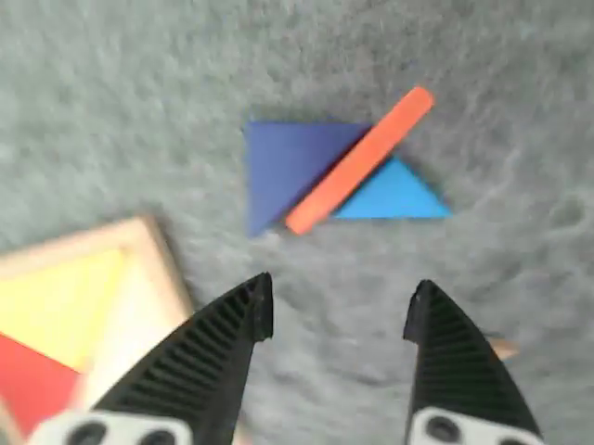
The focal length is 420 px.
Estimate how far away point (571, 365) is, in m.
0.185
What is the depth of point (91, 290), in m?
0.197
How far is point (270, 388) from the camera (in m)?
0.213
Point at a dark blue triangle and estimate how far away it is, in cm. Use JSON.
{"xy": [277, 167], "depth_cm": 17.1}
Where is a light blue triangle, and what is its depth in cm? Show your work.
Pixel: (393, 194)
Endpoints: (392, 158), (392, 218)
Span in the image = 218 − 158 = 60 px
True span ≈ 2.4 cm
Depth = focal length × true span / span in the image = 420 × 2.4 / 60 = 16.8 cm
